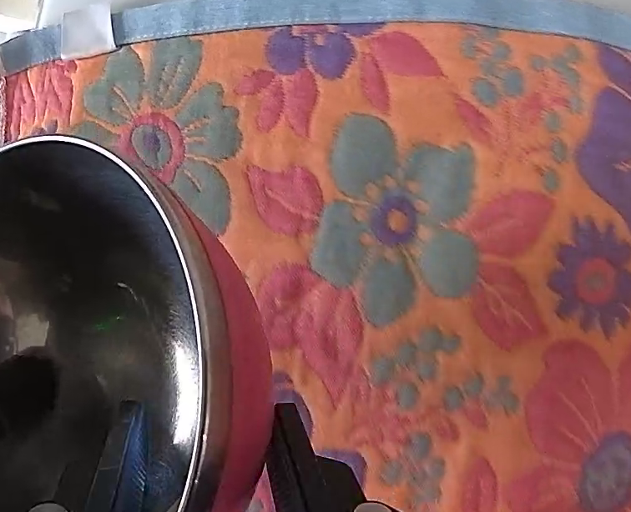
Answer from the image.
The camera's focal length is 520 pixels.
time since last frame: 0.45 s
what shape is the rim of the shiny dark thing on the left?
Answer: its rim is round and curved, like a circle that's partly cut off by the edge of the photo.
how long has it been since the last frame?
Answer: it's been 0.45 s since the last frame.
Checking: how far is the surface at (213, 224) from my camera right now? Tell me briefly.
Answer: Roughly 21.9 centimeters from the viewpoint.
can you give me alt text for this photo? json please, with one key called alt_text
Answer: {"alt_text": "a gripper at the edge of a red pan or bowl with a dark shiny inside, on an orange floral cloth with blue trim"}
How far is it from the surface at (65, 60) over to the flowered cloth at (565, 280)? Tell me briefly.
Answer: 26.7 centimeters or so.
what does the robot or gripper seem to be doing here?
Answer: it seems to be gripping or reaching for the side of a red pan or bowl with a dark inside.
